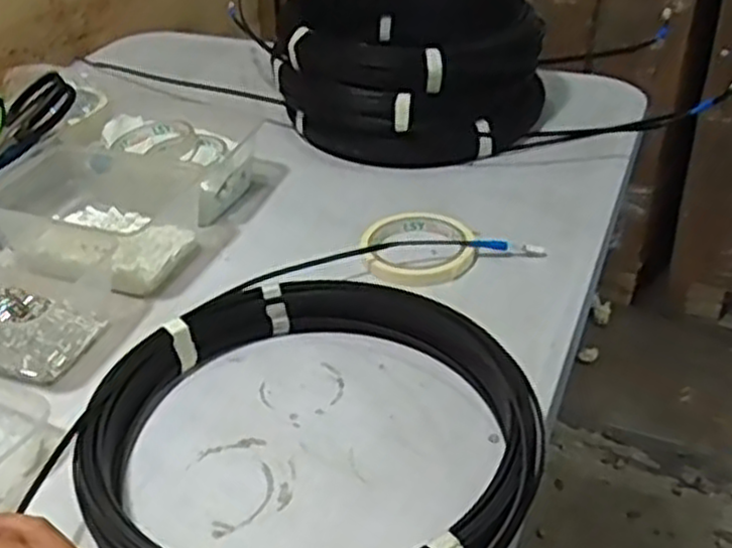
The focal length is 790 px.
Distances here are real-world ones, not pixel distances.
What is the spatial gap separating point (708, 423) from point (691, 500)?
20.2cm

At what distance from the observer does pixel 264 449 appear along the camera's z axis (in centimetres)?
51.3

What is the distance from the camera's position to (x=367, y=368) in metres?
0.574

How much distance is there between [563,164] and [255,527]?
49.2cm

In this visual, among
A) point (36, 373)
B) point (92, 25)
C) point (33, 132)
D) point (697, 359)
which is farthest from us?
point (697, 359)

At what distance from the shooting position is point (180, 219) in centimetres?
70.8

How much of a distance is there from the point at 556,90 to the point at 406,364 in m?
0.511

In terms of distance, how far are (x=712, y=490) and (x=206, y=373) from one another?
108.5 cm

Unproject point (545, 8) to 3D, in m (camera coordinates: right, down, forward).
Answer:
(0.335, -0.499, 1.532)

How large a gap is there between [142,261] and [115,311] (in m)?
0.048

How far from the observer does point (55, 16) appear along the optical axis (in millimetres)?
1194

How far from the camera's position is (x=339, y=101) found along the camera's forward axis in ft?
2.597

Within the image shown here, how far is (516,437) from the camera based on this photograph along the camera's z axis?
0.442 metres

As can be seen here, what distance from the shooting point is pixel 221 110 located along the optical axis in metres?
0.928

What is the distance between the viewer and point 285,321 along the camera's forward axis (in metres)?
0.601

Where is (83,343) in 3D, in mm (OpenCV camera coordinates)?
(-220, 54, 601)

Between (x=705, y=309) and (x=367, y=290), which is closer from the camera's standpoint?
(x=367, y=290)

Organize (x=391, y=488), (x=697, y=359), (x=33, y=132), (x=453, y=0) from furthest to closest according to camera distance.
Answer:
1. (x=697, y=359)
2. (x=453, y=0)
3. (x=33, y=132)
4. (x=391, y=488)

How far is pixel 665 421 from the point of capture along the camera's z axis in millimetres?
1492

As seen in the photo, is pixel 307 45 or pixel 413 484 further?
pixel 307 45

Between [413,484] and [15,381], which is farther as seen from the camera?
[15,381]

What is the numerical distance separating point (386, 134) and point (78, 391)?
39.1cm

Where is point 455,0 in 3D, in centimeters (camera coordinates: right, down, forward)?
(9.5, -29.7, 87.9)
